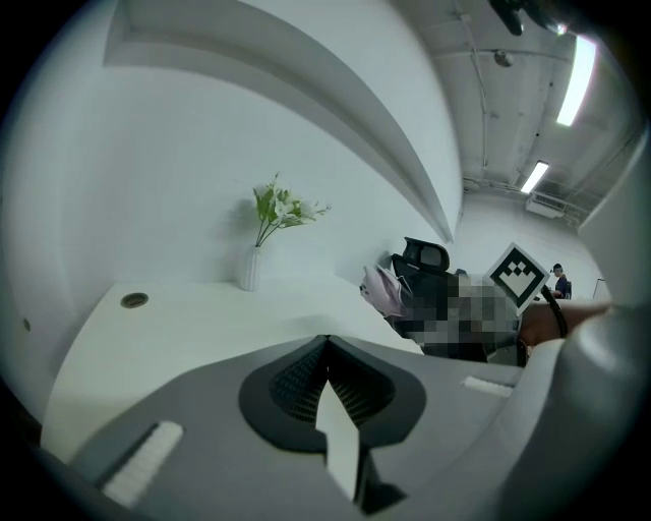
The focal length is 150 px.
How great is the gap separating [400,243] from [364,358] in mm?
1234

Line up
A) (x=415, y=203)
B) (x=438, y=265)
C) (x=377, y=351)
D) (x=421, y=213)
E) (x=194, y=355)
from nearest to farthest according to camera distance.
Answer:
(x=377, y=351), (x=194, y=355), (x=438, y=265), (x=415, y=203), (x=421, y=213)

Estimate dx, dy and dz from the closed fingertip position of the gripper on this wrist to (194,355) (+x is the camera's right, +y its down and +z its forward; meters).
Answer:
(-0.204, 0.091, 0.056)

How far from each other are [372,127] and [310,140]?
34.7 cm

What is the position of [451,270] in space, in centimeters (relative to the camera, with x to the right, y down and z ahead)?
(322.7, 26.8, 329.1)

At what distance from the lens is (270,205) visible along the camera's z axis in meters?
0.326

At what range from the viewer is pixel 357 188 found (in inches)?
25.85

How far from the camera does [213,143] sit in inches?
10.97

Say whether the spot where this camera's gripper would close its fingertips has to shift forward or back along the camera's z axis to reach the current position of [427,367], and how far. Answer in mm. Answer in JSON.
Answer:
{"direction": "back", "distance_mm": 51}

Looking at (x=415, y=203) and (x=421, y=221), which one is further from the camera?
(x=421, y=221)

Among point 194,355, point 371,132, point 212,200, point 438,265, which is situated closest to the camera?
point 194,355

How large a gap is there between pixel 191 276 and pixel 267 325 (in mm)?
266

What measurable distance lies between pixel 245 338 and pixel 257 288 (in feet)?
0.613

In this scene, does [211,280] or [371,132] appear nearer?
[211,280]

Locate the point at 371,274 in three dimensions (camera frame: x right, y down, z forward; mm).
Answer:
(89, 28, 285)

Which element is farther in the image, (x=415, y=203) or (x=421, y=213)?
(x=421, y=213)

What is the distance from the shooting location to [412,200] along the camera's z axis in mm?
1109

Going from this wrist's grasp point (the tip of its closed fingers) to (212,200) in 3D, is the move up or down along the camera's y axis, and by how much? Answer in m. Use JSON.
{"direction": "up", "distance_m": 0.205}

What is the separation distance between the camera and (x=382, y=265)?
3.416 ft

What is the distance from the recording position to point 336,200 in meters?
0.599

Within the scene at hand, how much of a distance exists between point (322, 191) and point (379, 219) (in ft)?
1.461

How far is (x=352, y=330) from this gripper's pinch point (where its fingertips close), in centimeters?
25.6

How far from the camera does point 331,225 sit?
2.039ft

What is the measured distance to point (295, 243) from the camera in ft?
1.761

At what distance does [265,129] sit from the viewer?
347mm

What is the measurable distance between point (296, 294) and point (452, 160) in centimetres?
231.6

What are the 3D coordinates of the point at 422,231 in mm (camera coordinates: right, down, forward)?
(1060, -308, 1496)
